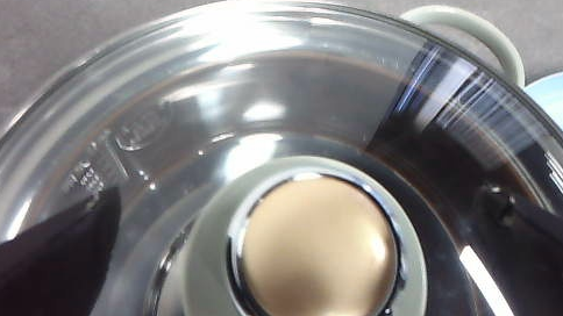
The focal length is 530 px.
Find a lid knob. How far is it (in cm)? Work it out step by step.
Position in the image: (319, 265)
Edges: (242, 256), (397, 256)
Span in the image = 397 - 242 = 155 px
True span ≈ 4.0 cm
Depth = focal length × true span / span in the image = 530 × 4.0 / 155 = 13.7 cm
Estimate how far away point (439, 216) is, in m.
0.266
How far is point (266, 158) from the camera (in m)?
0.248
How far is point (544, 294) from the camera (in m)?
0.105
